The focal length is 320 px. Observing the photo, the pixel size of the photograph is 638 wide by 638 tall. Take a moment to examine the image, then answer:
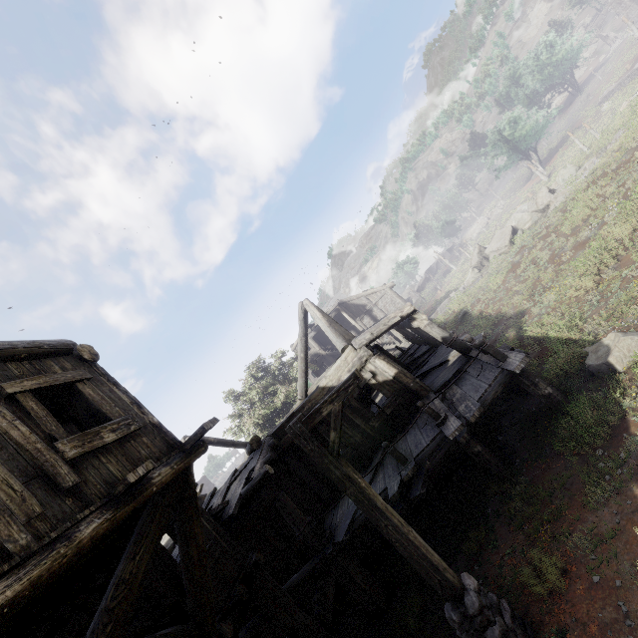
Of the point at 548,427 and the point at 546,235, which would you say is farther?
the point at 546,235

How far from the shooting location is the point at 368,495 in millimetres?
4949

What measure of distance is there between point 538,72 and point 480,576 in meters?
88.3

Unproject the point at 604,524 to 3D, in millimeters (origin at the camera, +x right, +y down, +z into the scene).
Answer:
(4564, 3290, 5098)

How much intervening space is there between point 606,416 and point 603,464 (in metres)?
0.95

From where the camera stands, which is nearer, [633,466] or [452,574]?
[452,574]

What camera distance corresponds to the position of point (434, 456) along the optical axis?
26.9ft

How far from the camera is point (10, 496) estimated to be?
332 centimetres

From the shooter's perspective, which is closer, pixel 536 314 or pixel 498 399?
pixel 498 399

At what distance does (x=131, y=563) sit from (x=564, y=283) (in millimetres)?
15263

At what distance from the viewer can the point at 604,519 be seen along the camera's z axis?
5.16 meters

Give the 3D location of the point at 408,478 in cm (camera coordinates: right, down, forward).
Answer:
(224, 399, 800)

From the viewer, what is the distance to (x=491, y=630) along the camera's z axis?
177 inches

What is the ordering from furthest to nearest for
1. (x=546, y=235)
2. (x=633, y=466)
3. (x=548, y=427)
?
(x=546, y=235)
(x=548, y=427)
(x=633, y=466)

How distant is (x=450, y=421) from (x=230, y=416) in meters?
24.0

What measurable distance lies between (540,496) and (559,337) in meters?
5.71

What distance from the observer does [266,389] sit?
92.2 ft

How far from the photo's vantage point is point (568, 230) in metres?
15.1

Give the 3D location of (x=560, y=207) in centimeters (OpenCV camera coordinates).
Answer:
(1325, -609, 1748)

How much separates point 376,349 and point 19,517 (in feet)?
42.9

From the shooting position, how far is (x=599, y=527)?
5137 millimetres

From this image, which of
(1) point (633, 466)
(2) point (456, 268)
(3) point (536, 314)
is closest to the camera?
(1) point (633, 466)

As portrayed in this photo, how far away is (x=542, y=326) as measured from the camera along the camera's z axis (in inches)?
456
